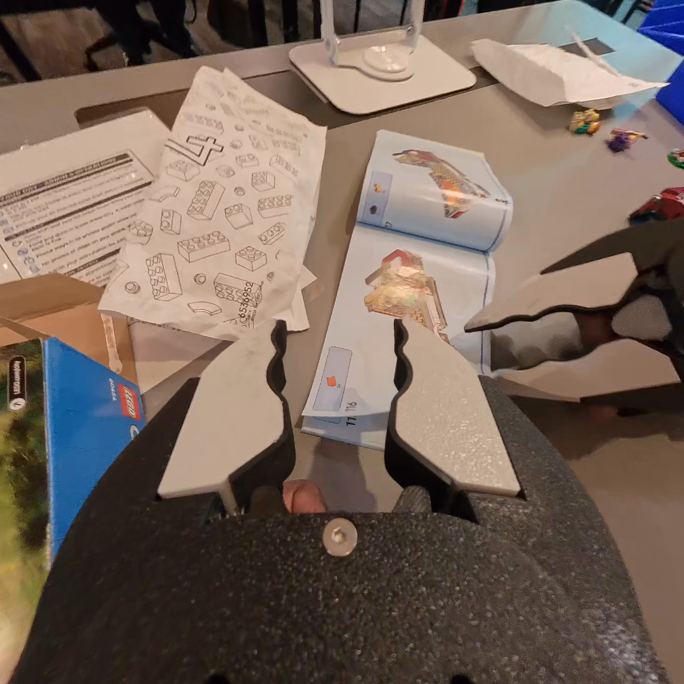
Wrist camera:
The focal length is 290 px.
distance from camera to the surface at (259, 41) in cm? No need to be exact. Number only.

147

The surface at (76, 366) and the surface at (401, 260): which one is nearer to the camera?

surface at (76, 366)

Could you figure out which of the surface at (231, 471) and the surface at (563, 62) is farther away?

surface at (563, 62)

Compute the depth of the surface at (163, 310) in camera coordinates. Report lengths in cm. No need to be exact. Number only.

17

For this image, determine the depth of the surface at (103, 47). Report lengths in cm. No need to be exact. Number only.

169

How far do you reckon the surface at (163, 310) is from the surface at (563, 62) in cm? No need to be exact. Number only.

58

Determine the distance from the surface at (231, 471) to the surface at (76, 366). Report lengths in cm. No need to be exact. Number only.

12

